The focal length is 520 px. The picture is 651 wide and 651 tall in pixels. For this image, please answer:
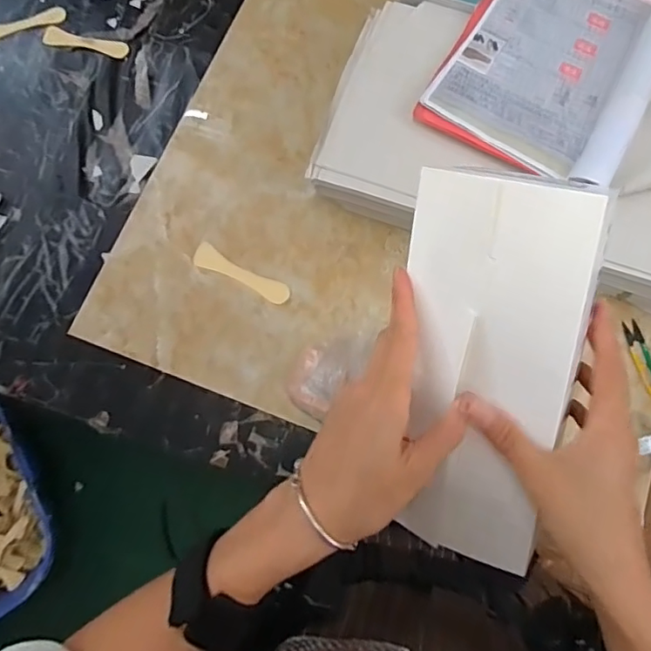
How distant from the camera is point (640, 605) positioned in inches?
10.93

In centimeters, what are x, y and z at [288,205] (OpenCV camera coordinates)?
(-5.1, -18.4, 77.4)

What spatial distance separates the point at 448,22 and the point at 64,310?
2.213ft

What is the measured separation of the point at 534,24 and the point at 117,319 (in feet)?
2.299

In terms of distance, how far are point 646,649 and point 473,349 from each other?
0.174 m

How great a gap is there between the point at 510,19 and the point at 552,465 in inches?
23.41

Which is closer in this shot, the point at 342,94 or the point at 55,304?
the point at 342,94

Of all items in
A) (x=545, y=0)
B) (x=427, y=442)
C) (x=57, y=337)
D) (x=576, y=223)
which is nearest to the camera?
(x=576, y=223)

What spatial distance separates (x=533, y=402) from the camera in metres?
0.295

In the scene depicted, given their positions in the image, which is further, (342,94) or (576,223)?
(342,94)

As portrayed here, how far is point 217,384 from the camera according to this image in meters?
0.761

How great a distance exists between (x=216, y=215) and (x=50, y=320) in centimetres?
27.2

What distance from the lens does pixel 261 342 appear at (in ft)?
2.473

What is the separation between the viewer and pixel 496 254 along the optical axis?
28.0cm

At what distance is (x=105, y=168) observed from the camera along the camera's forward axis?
85.0 centimetres

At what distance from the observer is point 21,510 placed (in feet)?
4.873

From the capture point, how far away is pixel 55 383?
805mm

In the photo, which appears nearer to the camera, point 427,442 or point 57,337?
point 427,442

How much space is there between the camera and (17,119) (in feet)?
2.941

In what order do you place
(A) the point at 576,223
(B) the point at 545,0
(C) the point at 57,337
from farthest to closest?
(C) the point at 57,337, (B) the point at 545,0, (A) the point at 576,223

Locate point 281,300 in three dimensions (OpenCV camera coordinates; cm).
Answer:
(-5.6, -4.2, 75.7)

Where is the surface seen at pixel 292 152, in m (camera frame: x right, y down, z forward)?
(-0.047, -0.270, 0.787)

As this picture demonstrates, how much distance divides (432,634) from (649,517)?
45.9 cm
